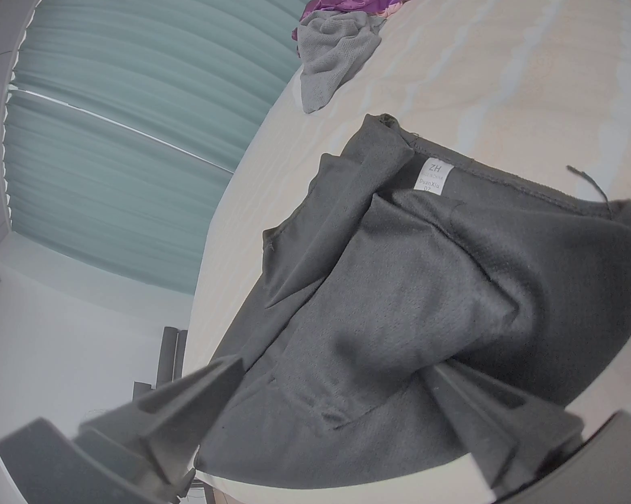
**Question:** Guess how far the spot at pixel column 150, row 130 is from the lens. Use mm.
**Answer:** 1165 millimeters or so.

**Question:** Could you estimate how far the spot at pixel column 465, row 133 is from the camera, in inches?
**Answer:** 4 inches, roughly.

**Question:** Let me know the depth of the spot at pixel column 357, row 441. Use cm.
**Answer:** About 8 centimeters.

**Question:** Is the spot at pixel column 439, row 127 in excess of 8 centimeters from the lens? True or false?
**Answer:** true

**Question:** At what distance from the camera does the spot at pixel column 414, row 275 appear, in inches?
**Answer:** It's about 4 inches away.

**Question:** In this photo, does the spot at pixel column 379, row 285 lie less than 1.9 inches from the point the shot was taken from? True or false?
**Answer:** false

